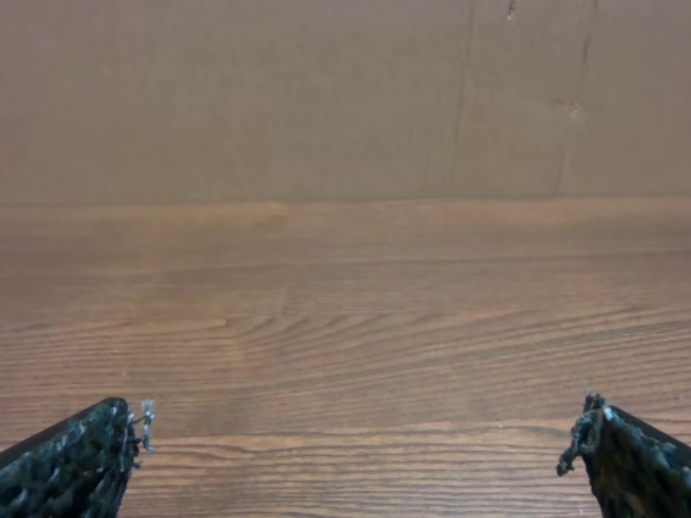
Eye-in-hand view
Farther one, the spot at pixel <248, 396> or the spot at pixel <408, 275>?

spot at pixel <408, 275>

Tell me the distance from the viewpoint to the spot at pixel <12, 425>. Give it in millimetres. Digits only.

309

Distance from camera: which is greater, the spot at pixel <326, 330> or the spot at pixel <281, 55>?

spot at pixel <281, 55>

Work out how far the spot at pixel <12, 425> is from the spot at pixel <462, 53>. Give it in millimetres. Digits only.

551

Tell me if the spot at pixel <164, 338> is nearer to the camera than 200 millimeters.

no

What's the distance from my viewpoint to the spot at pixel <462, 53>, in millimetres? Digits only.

546

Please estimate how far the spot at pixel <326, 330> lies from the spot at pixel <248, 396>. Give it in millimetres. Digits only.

87

